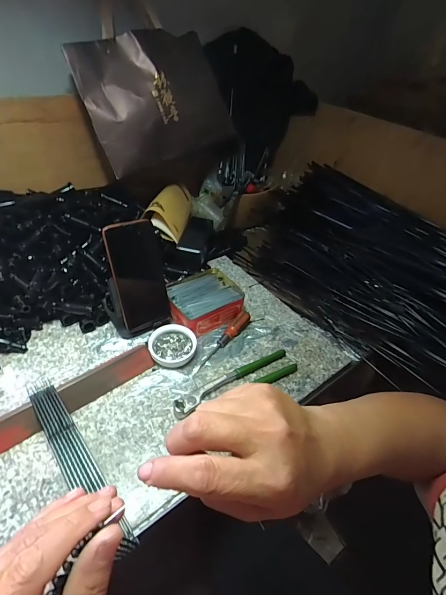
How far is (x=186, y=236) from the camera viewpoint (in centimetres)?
68.0

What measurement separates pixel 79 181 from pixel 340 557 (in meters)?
1.187

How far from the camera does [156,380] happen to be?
48.4 centimetres

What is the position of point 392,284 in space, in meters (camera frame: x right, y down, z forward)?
(0.323, -0.025, 0.619)

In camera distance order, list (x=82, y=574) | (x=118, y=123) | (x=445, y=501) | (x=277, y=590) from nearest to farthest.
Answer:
(x=82, y=574) < (x=445, y=501) < (x=277, y=590) < (x=118, y=123)

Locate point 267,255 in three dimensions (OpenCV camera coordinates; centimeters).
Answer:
(10.4, -9.8, 76.1)

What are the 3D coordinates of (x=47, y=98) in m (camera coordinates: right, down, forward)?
(-0.311, -0.354, 0.576)

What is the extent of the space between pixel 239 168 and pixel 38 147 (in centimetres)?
44.4

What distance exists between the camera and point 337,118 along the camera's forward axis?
785mm

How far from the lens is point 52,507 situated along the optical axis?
0.196 meters

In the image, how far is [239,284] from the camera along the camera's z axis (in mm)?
673

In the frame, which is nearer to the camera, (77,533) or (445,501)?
(77,533)

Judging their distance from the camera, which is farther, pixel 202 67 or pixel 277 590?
pixel 202 67

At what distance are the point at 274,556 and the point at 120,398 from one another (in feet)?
1.017

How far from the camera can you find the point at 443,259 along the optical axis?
2.005ft

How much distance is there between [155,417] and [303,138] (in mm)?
790

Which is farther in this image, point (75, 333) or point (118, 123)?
point (118, 123)

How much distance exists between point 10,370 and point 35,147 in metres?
0.411

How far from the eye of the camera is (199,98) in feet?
2.310

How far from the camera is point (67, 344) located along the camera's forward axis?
519 millimetres

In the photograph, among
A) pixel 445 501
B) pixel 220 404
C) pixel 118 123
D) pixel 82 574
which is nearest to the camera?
pixel 82 574

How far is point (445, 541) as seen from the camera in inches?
9.93

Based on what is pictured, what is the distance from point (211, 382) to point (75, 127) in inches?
21.61
